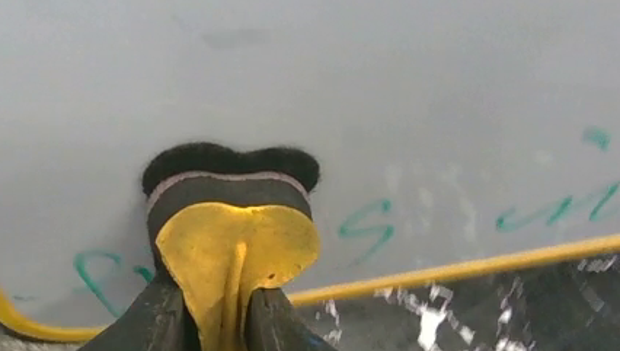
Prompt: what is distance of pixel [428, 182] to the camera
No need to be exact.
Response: Pixel [428, 182] sits about 161 mm away.

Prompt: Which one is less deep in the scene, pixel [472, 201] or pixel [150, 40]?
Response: Pixel [150, 40].

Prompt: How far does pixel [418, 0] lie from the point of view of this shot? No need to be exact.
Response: It's about 119 mm away.

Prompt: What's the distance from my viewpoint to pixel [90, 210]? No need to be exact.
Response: 133 mm.

